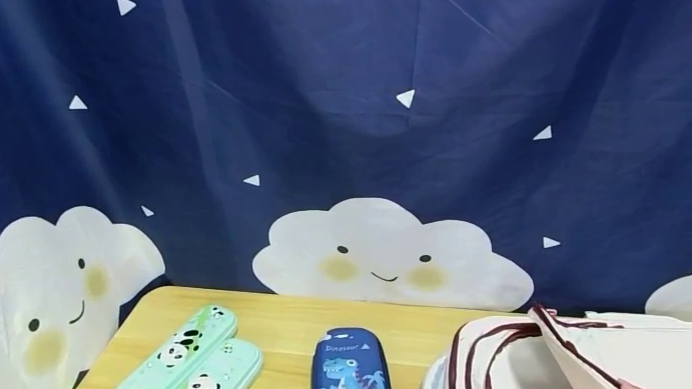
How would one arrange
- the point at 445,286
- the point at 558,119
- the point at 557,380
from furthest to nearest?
1. the point at 445,286
2. the point at 557,380
3. the point at 558,119

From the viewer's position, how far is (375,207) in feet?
2.17

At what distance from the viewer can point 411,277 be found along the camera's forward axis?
750 mm

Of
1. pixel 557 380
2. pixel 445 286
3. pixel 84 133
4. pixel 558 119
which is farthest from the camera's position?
pixel 445 286

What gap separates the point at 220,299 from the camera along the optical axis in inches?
32.77

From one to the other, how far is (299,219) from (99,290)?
0.35m

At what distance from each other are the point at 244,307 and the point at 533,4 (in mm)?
659

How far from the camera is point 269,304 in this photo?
827 millimetres

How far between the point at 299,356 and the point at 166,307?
26.5 cm

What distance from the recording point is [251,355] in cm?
67.5

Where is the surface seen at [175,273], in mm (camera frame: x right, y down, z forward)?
(-314, 161, 855)

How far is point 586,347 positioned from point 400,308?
30.2 cm

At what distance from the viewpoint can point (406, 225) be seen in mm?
679

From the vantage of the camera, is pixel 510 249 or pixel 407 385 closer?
pixel 407 385

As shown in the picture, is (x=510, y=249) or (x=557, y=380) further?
(x=510, y=249)

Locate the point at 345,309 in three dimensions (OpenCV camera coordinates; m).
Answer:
(-0.001, 0.225, 0.814)

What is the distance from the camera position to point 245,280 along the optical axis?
834 mm

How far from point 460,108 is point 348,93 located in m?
0.13

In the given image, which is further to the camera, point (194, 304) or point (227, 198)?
point (194, 304)

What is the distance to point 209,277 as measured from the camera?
0.85 metres

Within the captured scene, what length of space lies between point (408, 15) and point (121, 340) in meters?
0.67

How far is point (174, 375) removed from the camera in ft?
2.09

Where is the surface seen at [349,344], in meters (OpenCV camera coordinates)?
(0.006, 0.247, 0.681)
